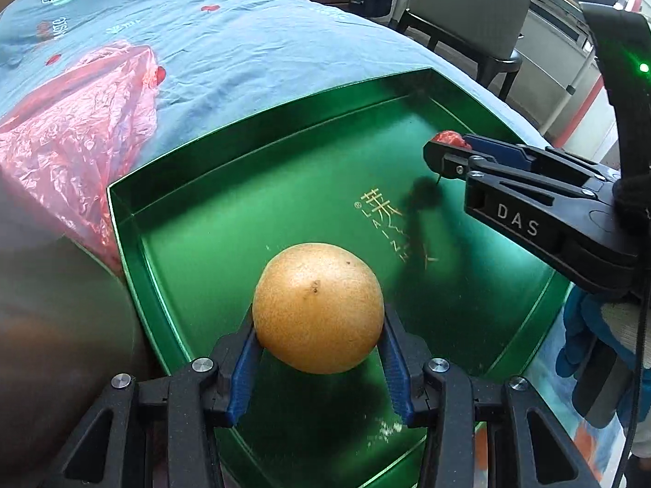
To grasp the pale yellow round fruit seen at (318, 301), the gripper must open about 4.8 cm.
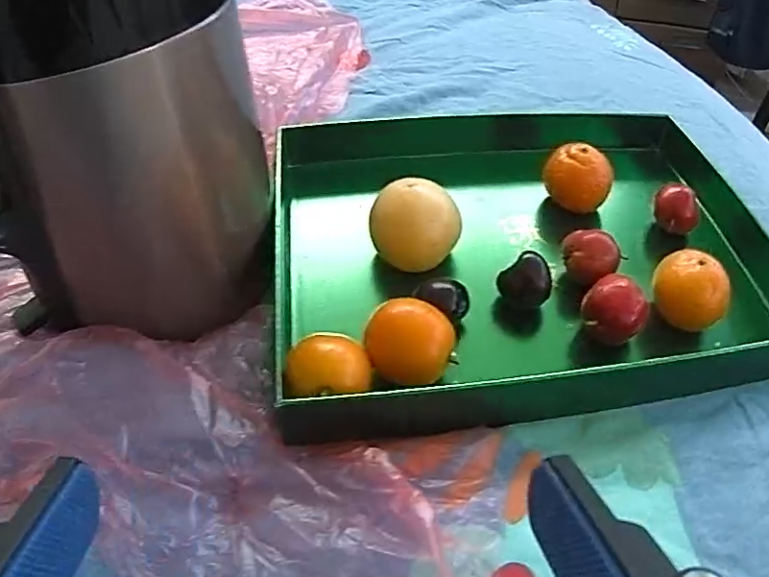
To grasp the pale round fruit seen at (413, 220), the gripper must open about 4.9 cm.
